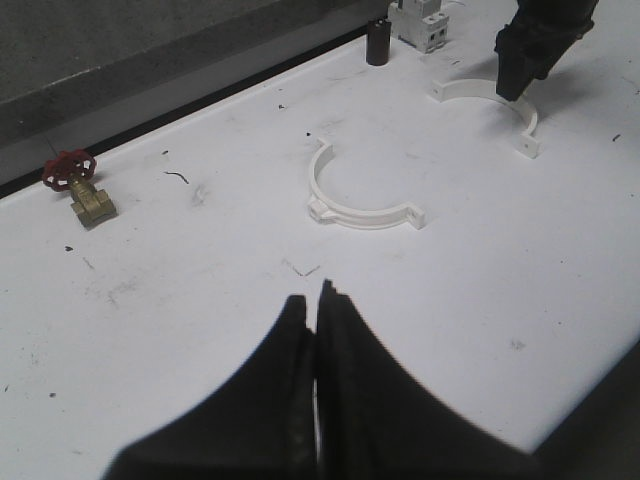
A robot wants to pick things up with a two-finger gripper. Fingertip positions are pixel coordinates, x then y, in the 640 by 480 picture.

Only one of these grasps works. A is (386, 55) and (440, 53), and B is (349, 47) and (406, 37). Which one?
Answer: B

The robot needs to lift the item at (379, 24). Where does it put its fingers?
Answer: [[353, 47], [404, 42]]

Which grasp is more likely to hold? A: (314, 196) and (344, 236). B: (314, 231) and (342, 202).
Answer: B

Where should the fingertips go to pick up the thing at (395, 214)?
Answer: [[300, 218], [334, 197]]

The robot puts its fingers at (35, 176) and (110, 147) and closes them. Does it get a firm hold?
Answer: No

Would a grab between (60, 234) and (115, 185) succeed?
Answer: Yes

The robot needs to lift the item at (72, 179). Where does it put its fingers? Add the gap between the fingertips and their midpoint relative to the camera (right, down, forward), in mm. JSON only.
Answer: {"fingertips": [[28, 194], [116, 168]], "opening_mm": 84, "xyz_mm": [-247, -37, 492]}

